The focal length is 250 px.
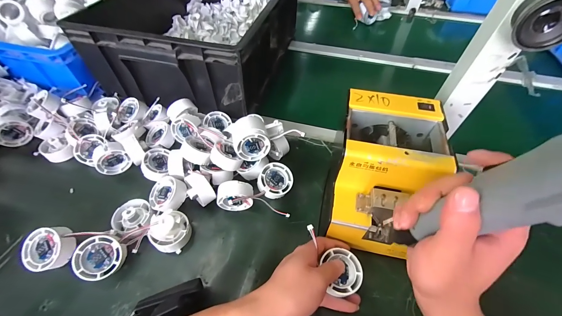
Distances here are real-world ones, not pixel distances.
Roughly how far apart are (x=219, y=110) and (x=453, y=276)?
43.7cm

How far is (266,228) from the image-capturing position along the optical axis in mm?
374

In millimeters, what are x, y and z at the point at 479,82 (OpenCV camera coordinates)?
(262, -100, 326)

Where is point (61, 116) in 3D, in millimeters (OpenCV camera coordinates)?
(-426, -81, 477)

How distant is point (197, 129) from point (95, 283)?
26.4 centimetres

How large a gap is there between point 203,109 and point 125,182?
20.2cm

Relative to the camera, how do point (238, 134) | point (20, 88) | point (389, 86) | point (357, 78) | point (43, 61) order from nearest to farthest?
point (238, 134), point (43, 61), point (20, 88), point (389, 86), point (357, 78)

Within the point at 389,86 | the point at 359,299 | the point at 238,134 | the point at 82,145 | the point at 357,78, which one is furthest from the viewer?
the point at 357,78

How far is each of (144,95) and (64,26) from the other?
16.1 centimetres

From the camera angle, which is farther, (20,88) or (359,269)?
(20,88)

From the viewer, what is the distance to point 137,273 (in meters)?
0.341

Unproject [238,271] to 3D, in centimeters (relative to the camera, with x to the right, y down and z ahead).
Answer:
(-5.7, 15.3, 33.2)

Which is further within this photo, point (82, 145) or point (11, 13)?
point (11, 13)

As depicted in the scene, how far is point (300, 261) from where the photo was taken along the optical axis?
0.270 metres

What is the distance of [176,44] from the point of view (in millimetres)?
415

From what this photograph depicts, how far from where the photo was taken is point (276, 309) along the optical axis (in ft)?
0.790

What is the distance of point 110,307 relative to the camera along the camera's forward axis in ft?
1.017

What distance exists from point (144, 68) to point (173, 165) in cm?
23.9

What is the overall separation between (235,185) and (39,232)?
266mm

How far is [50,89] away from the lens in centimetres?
52.6

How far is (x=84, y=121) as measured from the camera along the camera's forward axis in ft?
1.527

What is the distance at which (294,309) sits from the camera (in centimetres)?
24.3

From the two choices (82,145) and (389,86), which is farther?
(389,86)
